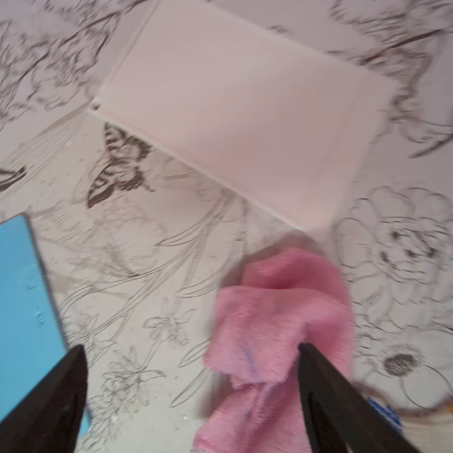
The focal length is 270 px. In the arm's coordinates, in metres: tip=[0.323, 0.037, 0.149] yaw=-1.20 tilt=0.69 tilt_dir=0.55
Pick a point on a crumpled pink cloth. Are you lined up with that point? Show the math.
Crumpled pink cloth: pixel (269, 324)
Going straight down, the gripper lands at: (216, 308)
Gap right in the image ≈ 0.036 m
Gap up in the image ≈ -0.003 m
Image right, in the arm's axes = (cos(yaw), sin(yaw)) = (cos(-1.20), sin(-1.20)) = (0.362, -0.932)
Image up, in the arm's axes = (-sin(yaw), cos(yaw)) = (0.932, 0.362)
Move = gap right × image right + gap up × image up = 0.036 × (0.362, -0.932) + (-0.003) × (0.932, 0.362) = (0.010, -0.035) m
Goal = tip + move = (0.323, 0.037) + (0.010, -0.035) = (0.333, 0.002) m
Distance to move = √(0.010² + (-0.035)²) = 0.036 m
Lined up (within 0.02 m)? 0.036 ≥ 0.02, so no
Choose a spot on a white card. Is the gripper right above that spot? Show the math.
White card: pixel (239, 122)
Going straight down, the gripper lands at: (216, 308)
Gap right in the image ≈ 0.022 m
Gap up in the image ≈ 0.158 m
Image right, in the arm's axes = (cos(yaw), sin(yaw)) = (cos(-1.20), sin(-1.20)) = (0.362, -0.932)
Image up, in the arm's axes = (-sin(yaw), cos(yaw)) = (0.932, 0.362)
Move = gap right × image right + gap up × image up = 0.022 × (0.362, -0.932) + 0.158 × (0.932, 0.362) = (0.155, 0.037) m
Goal = tip + move = (0.323, 0.037) + (0.155, 0.037) = (0.478, 0.074) m
Distance to move = √(0.155² + 0.037²) = 0.159 m
Lined up (within 0.02 m)? 0.159 ≥ 0.02, so no
